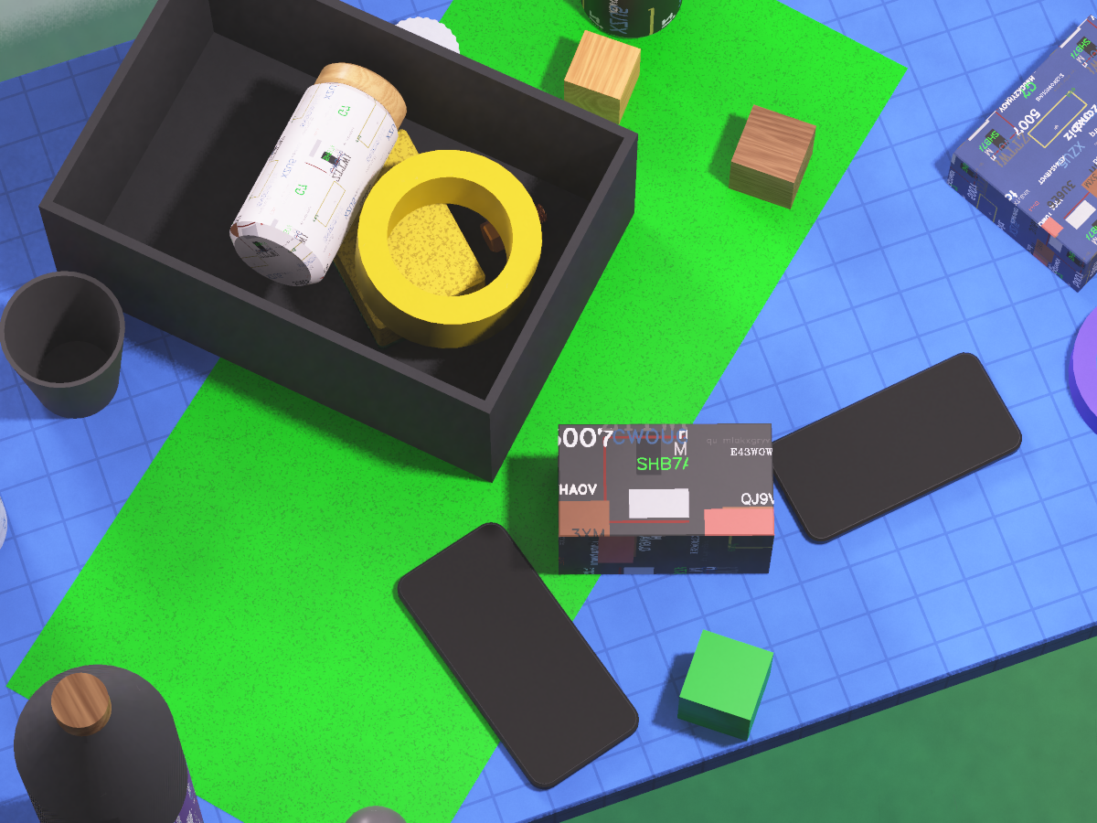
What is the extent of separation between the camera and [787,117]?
8.575 ft

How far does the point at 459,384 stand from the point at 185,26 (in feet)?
0.92

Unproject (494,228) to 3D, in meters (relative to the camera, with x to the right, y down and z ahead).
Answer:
(-0.034, -0.114, 2.609)

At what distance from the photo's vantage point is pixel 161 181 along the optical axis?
103.95 inches

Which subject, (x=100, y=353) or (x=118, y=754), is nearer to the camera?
(x=118, y=754)

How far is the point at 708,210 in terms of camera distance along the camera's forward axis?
263.7 cm

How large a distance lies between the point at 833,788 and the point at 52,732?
48.94 inches

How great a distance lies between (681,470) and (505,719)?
7.17 inches

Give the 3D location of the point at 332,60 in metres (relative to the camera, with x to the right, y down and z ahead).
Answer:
(-0.135, -0.219, 2.628)

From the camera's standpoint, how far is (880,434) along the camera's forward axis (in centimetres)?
257.5

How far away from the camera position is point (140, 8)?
10.308 feet

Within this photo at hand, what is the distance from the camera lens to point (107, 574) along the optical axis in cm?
255.2

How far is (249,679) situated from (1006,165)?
56.2cm

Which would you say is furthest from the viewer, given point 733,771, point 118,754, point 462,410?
point 733,771

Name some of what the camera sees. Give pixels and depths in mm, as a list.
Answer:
- cube [602,76]: 2628 mm

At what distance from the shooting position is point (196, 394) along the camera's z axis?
8.508ft

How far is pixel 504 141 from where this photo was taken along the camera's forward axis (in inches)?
102.92

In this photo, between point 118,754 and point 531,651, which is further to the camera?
point 531,651
